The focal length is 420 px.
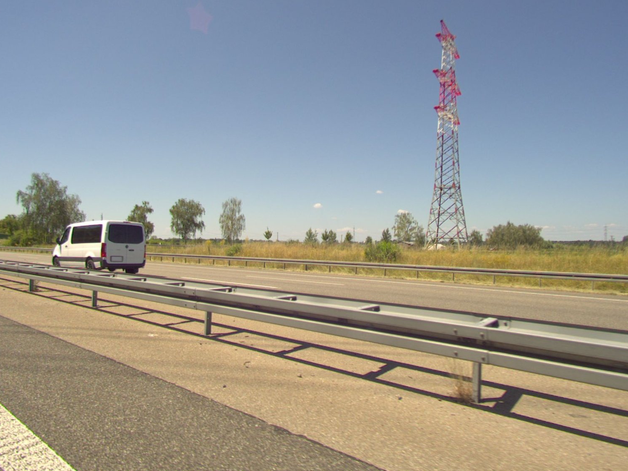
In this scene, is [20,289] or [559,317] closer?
[559,317]

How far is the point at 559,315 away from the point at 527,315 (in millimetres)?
904

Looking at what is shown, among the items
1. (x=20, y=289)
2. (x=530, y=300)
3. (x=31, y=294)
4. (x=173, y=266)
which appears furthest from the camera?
(x=173, y=266)

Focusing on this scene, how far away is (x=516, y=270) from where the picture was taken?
23236mm

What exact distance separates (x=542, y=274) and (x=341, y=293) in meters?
11.0

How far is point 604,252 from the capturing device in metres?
22.3

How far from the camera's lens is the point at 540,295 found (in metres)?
15.8

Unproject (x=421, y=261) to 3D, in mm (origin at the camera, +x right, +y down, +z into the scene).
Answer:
(6926, 1664, 27482)

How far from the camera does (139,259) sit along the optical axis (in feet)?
48.6

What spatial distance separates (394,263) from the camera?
1061 inches

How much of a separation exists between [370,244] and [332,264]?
12.6 ft

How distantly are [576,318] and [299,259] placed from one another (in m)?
24.1

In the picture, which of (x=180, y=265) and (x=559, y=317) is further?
(x=180, y=265)

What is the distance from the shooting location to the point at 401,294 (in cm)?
1417

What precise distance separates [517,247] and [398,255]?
23.3ft

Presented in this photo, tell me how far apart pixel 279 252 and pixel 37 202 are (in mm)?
64468

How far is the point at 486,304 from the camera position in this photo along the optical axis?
11985 millimetres

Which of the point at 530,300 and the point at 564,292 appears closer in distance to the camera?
the point at 530,300

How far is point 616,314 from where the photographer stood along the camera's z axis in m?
10.5

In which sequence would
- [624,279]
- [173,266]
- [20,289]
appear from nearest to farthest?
[20,289] < [173,266] < [624,279]

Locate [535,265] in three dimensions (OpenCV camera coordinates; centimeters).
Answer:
(1194, 159, 2343)

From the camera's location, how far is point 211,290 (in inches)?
542

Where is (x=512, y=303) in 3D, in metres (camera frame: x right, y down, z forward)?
(5.89, 1.96, 12.86)
